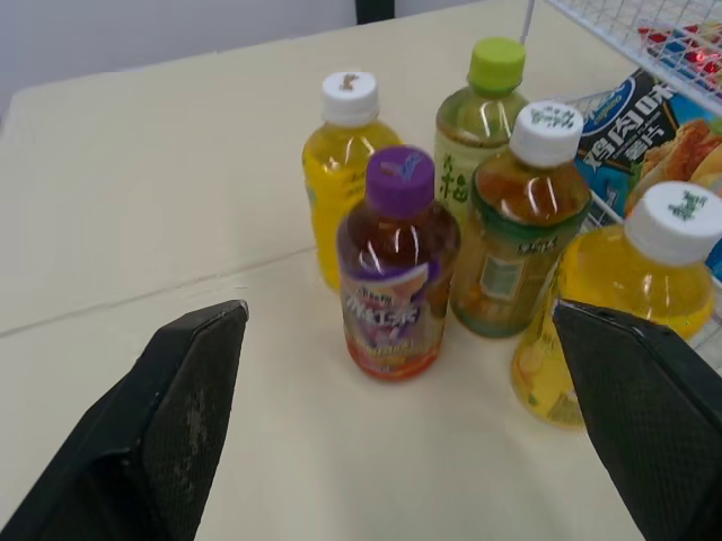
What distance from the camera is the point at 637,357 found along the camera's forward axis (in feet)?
0.24

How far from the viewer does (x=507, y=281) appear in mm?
249

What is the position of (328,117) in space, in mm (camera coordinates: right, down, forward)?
(-18, -81, 233)

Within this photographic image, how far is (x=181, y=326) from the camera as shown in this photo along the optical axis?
7.8 centimetres

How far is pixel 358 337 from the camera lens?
0.819 feet

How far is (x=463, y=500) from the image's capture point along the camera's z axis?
23.9 cm

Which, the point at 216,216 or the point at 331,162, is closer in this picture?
the point at 331,162

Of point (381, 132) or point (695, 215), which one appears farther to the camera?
point (381, 132)

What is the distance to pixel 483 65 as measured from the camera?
24.3 centimetres

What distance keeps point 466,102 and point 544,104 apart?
0.06 m

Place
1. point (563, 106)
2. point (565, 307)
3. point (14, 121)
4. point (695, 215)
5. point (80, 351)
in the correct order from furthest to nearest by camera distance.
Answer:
point (14, 121) → point (80, 351) → point (563, 106) → point (695, 215) → point (565, 307)

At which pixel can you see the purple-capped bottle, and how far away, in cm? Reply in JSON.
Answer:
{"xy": [395, 272], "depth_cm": 20.1}

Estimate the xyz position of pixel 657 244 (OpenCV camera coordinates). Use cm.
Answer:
(10.9, -1.0, 16.3)

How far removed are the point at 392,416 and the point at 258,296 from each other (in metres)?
0.14

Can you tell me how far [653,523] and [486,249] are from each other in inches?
7.15

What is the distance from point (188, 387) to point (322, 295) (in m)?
0.26

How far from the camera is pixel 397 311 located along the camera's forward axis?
0.22 m

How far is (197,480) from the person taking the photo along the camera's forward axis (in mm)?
71
